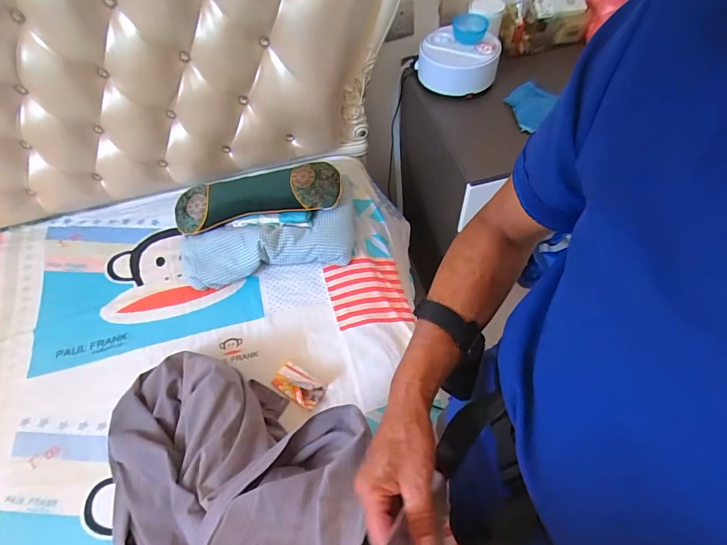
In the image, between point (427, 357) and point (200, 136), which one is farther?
point (200, 136)

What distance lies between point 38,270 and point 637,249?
1.35 m

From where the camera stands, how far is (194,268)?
101.4 centimetres

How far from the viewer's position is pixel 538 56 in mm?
1153

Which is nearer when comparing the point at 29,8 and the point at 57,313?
the point at 29,8

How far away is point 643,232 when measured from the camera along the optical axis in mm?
232

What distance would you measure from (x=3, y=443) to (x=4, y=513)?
5.52 inches

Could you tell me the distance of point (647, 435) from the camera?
24.6cm

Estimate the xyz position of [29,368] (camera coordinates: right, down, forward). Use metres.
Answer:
(-0.797, 0.227, 0.948)

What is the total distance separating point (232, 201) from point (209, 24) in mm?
410

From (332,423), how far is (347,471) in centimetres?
14.0

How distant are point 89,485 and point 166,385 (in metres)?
0.26

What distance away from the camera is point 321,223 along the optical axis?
1055 millimetres

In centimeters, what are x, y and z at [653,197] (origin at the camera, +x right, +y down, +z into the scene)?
(16.3, -4.2, 22.4)

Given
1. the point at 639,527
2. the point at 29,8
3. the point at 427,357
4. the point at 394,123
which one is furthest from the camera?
the point at 394,123

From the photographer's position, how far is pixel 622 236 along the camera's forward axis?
0.24 metres

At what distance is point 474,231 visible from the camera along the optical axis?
42.4 cm

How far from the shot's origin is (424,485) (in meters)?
0.34

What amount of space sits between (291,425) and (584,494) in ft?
2.23

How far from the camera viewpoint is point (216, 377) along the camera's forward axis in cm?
76.8

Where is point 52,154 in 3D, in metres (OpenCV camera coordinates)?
(-0.766, -0.291, 0.973)

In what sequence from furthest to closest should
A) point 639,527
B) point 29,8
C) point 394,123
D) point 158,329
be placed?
point 394,123
point 158,329
point 29,8
point 639,527

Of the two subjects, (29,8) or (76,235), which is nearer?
(29,8)
